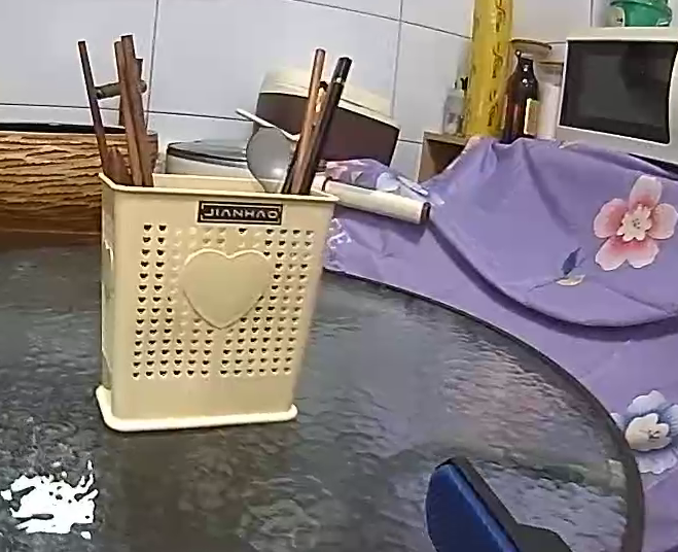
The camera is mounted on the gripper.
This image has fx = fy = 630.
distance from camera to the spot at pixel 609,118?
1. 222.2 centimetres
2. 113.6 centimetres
2.
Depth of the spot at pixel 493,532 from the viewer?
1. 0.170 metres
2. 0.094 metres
2.
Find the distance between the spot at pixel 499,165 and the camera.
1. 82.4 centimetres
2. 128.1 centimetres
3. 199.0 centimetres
2.
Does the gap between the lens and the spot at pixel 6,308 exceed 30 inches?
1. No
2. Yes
1.
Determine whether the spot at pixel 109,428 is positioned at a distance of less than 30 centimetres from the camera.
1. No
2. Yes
1.
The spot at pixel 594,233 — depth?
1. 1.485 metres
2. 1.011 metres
2.
